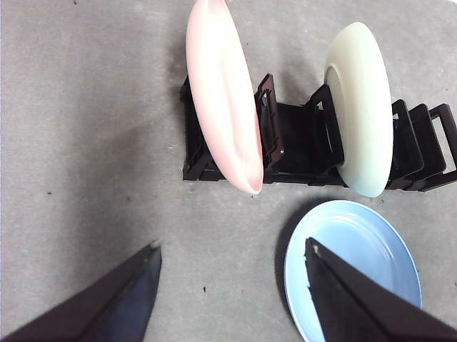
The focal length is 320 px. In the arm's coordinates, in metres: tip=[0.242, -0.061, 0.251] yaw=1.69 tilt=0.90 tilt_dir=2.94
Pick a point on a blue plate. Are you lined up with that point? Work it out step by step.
Blue plate: at (371, 249)
Going straight down, the gripper lands at: (148, 305)
Error right in the image ≈ 0.279 m
Error up in the image ≈ 0.075 m
Image right, in the arm's axes = (cos(yaw), sin(yaw)) = (cos(1.69), sin(1.69)) = (-0.119, 0.993)
Image up, in the arm's axes = (-sin(yaw), cos(yaw)) = (-0.993, -0.119)
Move = error right * image right + error up * image up = 0.279 * (-0.119, 0.993) + 0.075 * (-0.993, -0.119) = (-0.108, 0.268) m
Goal = tip + move = (0.242, -0.061) + (-0.108, 0.268) = (0.134, 0.207) m
Distance to move = sqrt((-0.108)^2 + 0.268^2) = 0.289 m
Lined up (within 0.02 m)? 0.289 >= 0.02, so no
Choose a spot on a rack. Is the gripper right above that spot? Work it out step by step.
Rack: at (293, 142)
Going straight down, the gripper lands at: (148, 305)
Error right in the image ≈ 0.166 m
Error up in the image ≈ 0.209 m
Image right, in the arm's axes = (cos(yaw), sin(yaw)) = (cos(1.69), sin(1.69)) = (-0.119, 0.993)
Image up, in the arm's axes = (-sin(yaw), cos(yaw)) = (-0.993, -0.119)
Move = error right * image right + error up * image up = 0.166 * (-0.119, 0.993) + 0.209 * (-0.993, -0.119) = (-0.227, 0.140) m
Goal = tip + move = (0.242, -0.061) + (-0.227, 0.140) = (0.015, 0.079) m
Distance to move = sqrt((-0.227)^2 + 0.140^2) = 0.267 m
Lined up (within 0.02 m)? 0.267 >= 0.02, so no
